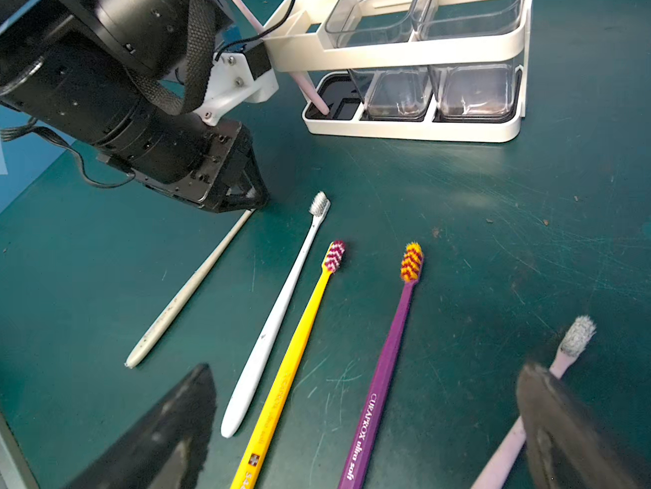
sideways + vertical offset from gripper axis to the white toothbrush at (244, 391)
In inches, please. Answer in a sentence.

It's 3.3 in to the left and 5.4 in down in the gripper's frame.

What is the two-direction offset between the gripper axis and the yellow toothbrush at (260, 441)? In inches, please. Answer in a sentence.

It's 2.6 in to the left and 5.6 in down in the gripper's frame.

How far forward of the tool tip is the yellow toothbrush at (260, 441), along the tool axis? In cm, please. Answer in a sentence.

Projected onto the approach axis, the distance from the fingertips to the yellow toothbrush at (260, 441) comes to 6.5 cm.

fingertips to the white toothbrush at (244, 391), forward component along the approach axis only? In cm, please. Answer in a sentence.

The fingertips would draw level with the white toothbrush at (244, 391) after a forward move of 9.2 cm.

